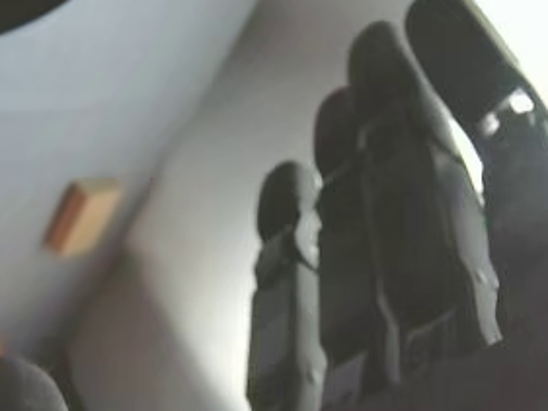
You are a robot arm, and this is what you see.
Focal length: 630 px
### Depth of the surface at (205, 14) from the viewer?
About 33.6 cm

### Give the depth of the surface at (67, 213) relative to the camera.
About 38.4 cm

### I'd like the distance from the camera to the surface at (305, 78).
About 36.3 cm

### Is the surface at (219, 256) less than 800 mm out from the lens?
Yes

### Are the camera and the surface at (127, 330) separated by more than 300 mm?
Yes

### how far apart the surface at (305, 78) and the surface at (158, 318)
About 21.0 cm

